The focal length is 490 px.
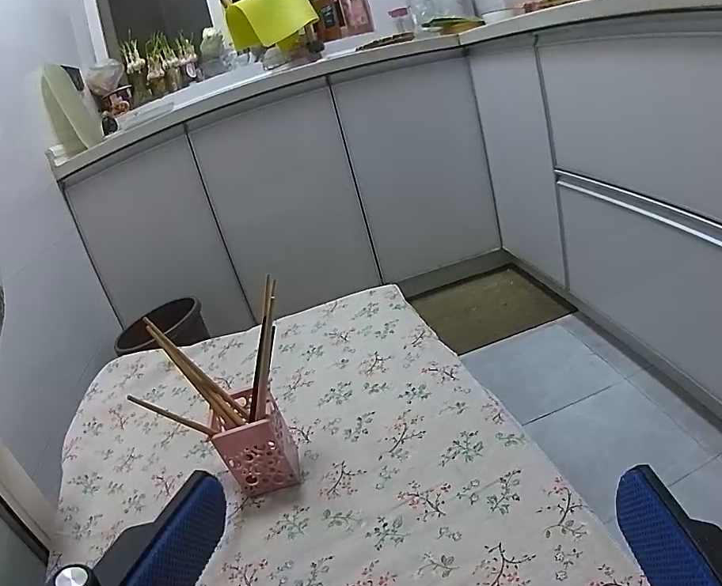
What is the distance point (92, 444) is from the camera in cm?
65.0

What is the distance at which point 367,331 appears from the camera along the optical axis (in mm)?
759

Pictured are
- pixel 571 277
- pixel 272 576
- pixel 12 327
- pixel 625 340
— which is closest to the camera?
pixel 272 576

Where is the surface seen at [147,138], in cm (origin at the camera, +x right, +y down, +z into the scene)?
(-56.9, -41.3, 115.9)

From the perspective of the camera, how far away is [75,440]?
652 millimetres

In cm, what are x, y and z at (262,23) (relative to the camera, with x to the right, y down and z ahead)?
(-31.8, -81.8, 129.8)

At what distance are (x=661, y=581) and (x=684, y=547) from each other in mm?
13

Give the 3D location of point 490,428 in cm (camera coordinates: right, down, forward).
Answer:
(13.7, 14.4, 49.5)

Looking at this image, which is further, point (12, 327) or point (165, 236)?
point (165, 236)

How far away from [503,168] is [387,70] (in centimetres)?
41.6

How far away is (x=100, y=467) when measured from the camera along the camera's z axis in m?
0.61

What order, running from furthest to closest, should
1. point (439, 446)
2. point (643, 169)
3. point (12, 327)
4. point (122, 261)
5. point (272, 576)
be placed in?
point (122, 261) > point (12, 327) > point (643, 169) > point (439, 446) > point (272, 576)

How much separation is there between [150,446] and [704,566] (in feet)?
2.32

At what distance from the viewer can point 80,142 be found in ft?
3.92

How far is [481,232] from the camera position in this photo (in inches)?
57.14

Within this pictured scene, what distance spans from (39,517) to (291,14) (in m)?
1.45

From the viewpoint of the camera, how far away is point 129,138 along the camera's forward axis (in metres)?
1.14

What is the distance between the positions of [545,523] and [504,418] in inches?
5.92

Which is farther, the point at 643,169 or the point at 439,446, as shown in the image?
the point at 643,169

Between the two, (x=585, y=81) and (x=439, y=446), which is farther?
(x=585, y=81)

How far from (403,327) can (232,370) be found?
0.932 ft

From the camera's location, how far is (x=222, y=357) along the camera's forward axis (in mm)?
812

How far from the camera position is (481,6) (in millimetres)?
1510
